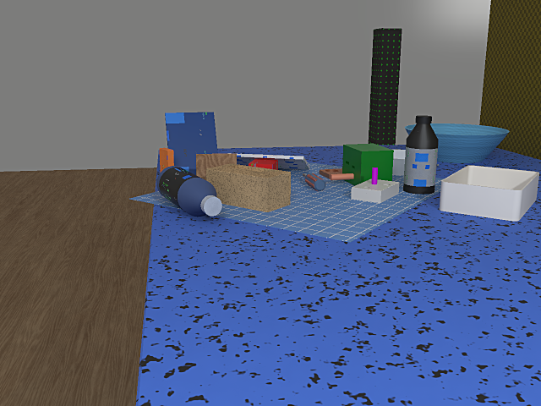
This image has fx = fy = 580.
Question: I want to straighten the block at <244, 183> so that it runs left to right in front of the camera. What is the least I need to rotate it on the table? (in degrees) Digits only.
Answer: 36

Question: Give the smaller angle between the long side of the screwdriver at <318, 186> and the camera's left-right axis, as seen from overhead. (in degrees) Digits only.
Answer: 76

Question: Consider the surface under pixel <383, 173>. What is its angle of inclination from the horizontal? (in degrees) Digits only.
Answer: 90

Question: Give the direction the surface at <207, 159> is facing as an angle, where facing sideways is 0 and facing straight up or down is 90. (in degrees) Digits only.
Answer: 0

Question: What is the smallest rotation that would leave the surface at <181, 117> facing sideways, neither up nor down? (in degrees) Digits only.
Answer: 26

